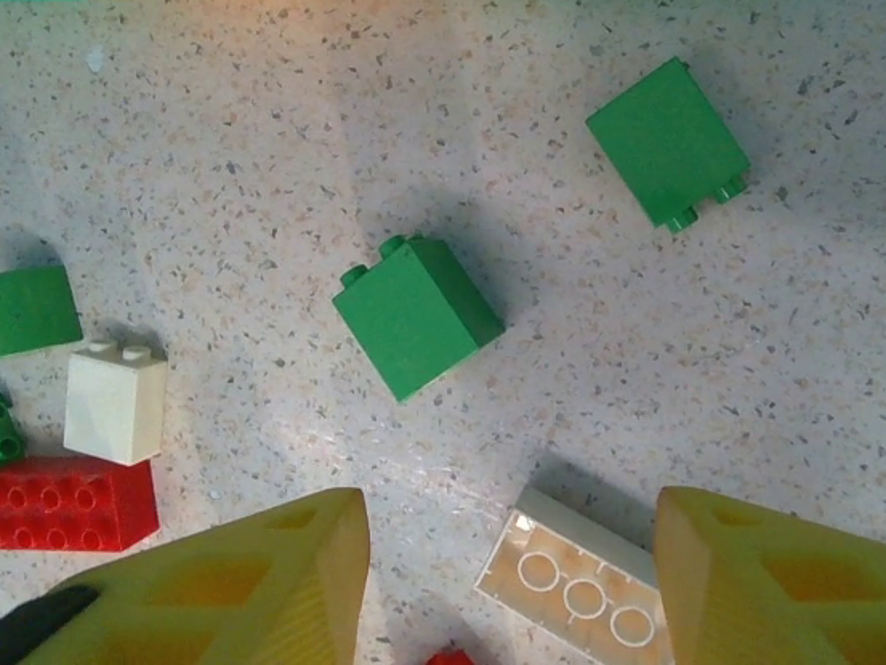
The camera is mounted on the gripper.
1. Which direction, right or left in the image, do you nudge the green brick at column 29, row 303 to move it farther from the green lego at column 660, row 132?
Left.
2. Drawing a vertical divider line midway between the green lego at column 660, row 132 and the green brick at column 29, row 303, which side of it is the green lego at column 660, row 132 on, left or right?
Right.
